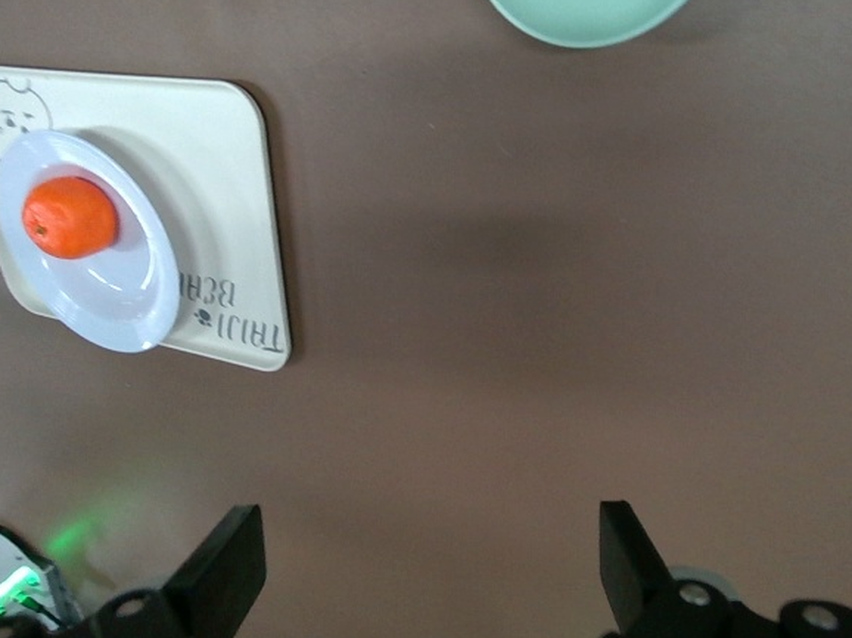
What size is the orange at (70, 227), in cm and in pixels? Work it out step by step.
Physical span ≈ 7.5 cm
Edge pixels: (70, 177), (70, 258)
Span in pixels = 258 - 177 = 81 px
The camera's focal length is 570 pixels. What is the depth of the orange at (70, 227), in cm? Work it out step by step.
Depth = focal length * physical span / span in pixels = 570 * 7.5 / 81 = 52.8 cm
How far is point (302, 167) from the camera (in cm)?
46.3
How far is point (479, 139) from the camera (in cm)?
40.2
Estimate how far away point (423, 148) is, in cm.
42.0
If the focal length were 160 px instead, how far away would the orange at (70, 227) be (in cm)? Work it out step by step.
Depth = focal length * physical span / span in pixels = 160 * 7.5 / 81 = 14.8 cm
